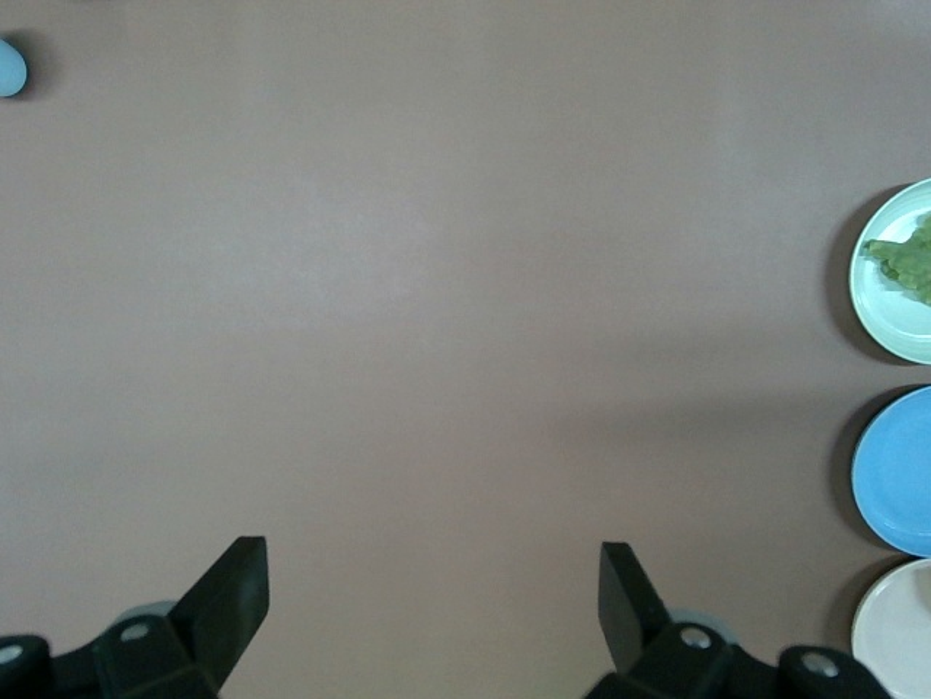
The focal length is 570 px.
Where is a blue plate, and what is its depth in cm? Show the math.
Pixel: (893, 450)
Edges: (891, 404), (891, 543)
Size in pixels = 543 − 404 = 139 px
Real size ≈ 15.9 cm
Depth = focal length × real size / size in pixels = 570 × 15.9 / 139 = 65.2 cm
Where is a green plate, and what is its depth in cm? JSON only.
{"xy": [893, 316], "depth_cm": 60.8}
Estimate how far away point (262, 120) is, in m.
0.628
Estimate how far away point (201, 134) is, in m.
0.633
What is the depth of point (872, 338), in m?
0.618
